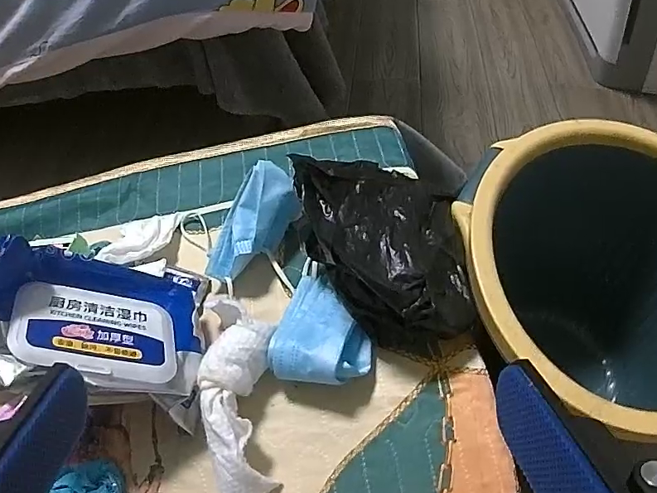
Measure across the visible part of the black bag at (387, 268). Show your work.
True size ≈ 12.7 cm
Opposite edges: (366, 161), (404, 353)
Apparent size = √((404 - 366)² + (353 - 161)²) = 196 px
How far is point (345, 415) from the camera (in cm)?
29.1
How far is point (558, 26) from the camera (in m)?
0.896
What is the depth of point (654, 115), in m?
0.714
